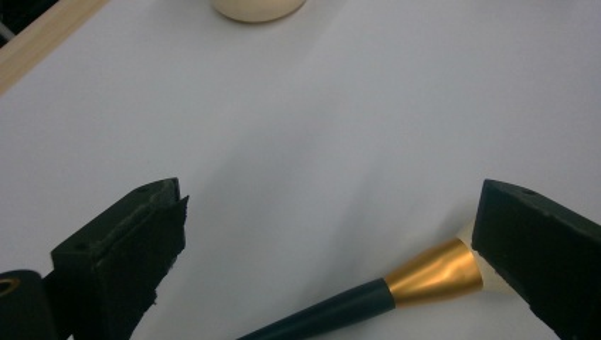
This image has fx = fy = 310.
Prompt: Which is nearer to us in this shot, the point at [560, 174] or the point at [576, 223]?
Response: The point at [576, 223] is nearer.

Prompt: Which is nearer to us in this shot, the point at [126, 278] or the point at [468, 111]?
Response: The point at [126, 278] is nearer.

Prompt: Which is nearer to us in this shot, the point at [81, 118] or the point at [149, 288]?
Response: The point at [149, 288] is nearer.

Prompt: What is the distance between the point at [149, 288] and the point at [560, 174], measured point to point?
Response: I get 0.247 meters.

